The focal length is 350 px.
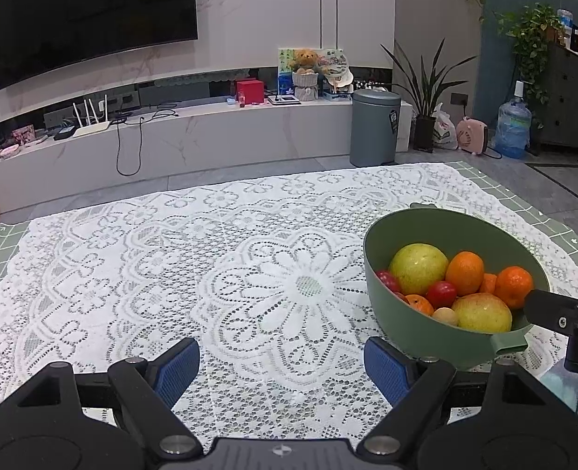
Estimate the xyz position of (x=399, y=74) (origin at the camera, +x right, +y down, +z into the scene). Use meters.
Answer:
(0.708, -1.043, 1.997)

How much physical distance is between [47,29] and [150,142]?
36.27 inches

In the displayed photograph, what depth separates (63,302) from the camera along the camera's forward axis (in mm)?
366

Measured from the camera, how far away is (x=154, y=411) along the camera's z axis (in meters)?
0.068

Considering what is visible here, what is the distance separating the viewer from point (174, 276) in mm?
410

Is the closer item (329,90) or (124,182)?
(124,182)

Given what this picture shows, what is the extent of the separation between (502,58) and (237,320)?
2827mm

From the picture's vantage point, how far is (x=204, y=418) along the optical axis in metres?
0.254

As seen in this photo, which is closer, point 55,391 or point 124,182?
point 55,391

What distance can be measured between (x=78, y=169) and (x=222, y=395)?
5.618 ft

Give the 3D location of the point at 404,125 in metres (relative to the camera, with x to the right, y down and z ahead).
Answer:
(0.687, -0.657, 1.923)

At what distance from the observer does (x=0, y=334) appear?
307 millimetres

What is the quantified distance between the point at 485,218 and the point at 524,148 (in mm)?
2197

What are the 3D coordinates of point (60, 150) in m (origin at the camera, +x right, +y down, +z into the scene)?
(-1.163, -0.457, 1.469)

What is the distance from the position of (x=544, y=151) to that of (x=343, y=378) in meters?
3.027

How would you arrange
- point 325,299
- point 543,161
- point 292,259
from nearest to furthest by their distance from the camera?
point 325,299
point 292,259
point 543,161

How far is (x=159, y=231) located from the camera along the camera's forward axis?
500 mm

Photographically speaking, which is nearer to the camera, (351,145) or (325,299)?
(325,299)

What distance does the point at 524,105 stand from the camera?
199.7cm

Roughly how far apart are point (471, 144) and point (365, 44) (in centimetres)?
96.7

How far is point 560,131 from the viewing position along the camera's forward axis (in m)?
2.191

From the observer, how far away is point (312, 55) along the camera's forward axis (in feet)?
5.881

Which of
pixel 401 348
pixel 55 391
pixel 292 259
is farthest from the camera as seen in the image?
pixel 292 259
